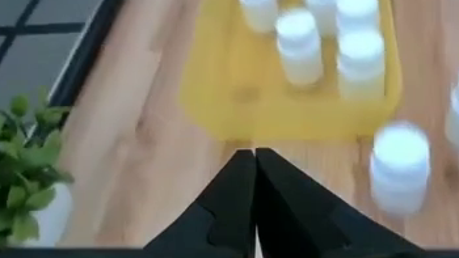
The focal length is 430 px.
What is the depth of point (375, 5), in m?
0.366
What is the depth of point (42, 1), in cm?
229.2
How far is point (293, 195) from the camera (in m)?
0.077
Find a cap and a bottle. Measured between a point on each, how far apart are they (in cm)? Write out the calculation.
Cap: at (357, 3), depth ≈ 37.4 cm
Bottle: at (401, 168), depth ≈ 27.7 cm
Offset across the image ≈ 12.9 cm
Depth offset = 37.4 - 27.7 = 9.7 cm
Distance = √(offset across the image² + depth offset²) = √(12.9² + 9.7²) = 16.1 cm
